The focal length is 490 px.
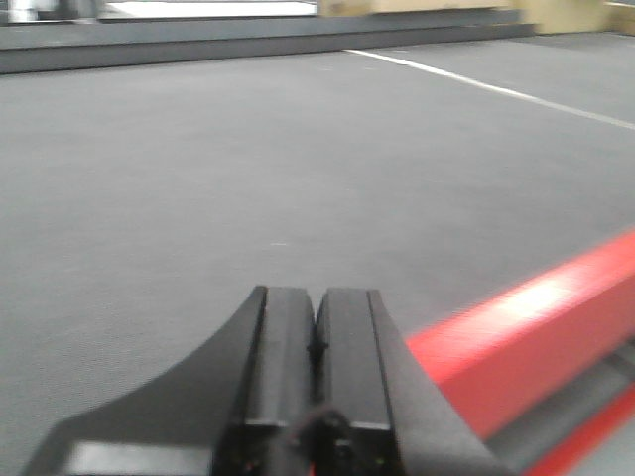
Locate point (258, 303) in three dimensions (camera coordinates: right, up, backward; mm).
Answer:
(-11, -20, -114)

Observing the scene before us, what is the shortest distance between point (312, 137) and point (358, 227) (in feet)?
0.818

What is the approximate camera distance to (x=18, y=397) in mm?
258

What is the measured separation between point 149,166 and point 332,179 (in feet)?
0.667

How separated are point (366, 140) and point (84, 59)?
61.9 centimetres

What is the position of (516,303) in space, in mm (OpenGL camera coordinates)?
(133, -56, -314)

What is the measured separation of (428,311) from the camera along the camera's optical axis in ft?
1.077

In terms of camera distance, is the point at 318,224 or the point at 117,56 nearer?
the point at 318,224

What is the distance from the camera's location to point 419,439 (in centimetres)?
7.0

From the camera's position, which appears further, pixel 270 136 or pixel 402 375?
pixel 270 136

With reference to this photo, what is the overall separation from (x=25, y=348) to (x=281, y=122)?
0.483m

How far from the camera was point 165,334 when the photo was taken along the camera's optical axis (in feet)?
0.987

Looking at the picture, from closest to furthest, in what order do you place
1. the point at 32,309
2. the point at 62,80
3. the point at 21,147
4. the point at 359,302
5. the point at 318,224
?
the point at 359,302, the point at 32,309, the point at 318,224, the point at 21,147, the point at 62,80

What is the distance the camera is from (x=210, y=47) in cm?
107.1

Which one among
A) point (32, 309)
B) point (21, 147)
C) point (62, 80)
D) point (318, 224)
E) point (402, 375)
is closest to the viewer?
point (402, 375)

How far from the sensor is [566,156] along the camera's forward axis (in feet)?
1.990

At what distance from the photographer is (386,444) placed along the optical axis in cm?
7.1

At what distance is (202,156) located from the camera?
57.9cm

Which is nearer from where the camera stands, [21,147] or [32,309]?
[32,309]

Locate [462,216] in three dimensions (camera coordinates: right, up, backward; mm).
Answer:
(145, -1, -455)

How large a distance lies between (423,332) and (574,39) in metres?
1.476

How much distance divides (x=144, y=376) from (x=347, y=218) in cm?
23.1

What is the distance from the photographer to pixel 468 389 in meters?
0.270
